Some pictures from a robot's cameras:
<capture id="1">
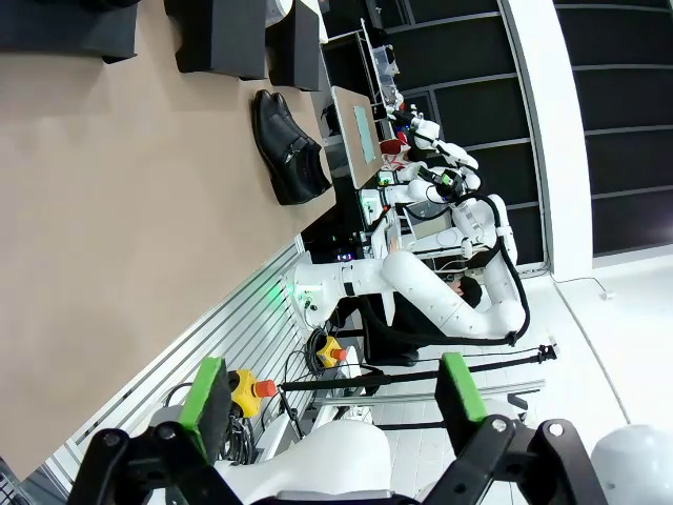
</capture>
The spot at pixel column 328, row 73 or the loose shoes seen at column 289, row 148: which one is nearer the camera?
The nearer one is the loose shoes seen at column 289, row 148.
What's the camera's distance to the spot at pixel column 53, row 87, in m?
Looks like 0.310 meters.
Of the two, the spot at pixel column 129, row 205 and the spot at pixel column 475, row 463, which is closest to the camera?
Looks like the spot at pixel column 475, row 463.
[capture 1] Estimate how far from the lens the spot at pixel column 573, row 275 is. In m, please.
The spot at pixel column 573, row 275 sits about 3.716 meters away.
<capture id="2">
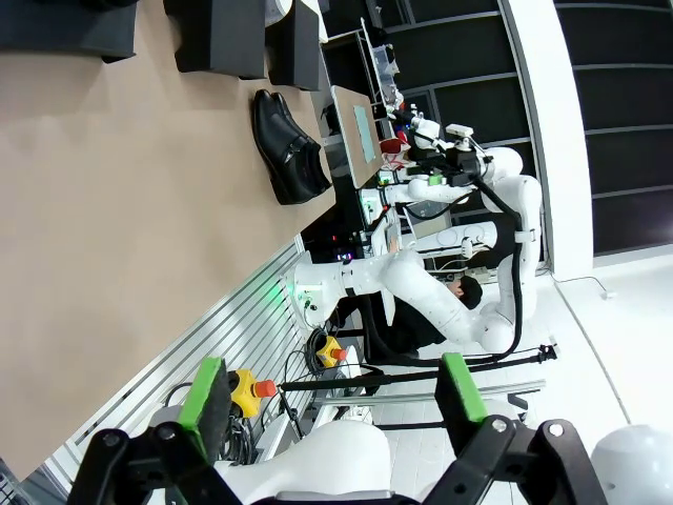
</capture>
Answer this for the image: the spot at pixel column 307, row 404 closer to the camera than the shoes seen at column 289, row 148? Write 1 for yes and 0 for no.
0
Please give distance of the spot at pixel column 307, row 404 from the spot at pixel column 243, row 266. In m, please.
Just about 0.633 meters.
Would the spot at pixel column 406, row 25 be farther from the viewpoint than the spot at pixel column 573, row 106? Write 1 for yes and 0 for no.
1
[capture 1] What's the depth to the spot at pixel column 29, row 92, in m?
Looks like 0.280 meters.
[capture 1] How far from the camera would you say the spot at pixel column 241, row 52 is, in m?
Maybe 0.607 meters.
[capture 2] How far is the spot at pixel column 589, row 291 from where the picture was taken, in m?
The camera is 3.228 meters from the spot at pixel column 589, row 291.
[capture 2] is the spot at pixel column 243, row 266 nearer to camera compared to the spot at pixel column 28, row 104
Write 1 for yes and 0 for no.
0
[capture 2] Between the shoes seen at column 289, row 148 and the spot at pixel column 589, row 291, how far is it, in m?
3.636 meters or so.
